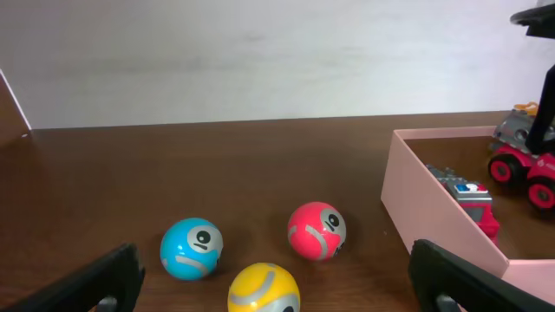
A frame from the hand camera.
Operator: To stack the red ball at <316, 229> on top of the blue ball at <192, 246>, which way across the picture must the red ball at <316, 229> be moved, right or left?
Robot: left
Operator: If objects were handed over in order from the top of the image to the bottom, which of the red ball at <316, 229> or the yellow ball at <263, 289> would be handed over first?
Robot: the red ball
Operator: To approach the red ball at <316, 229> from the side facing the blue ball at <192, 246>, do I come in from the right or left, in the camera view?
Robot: left
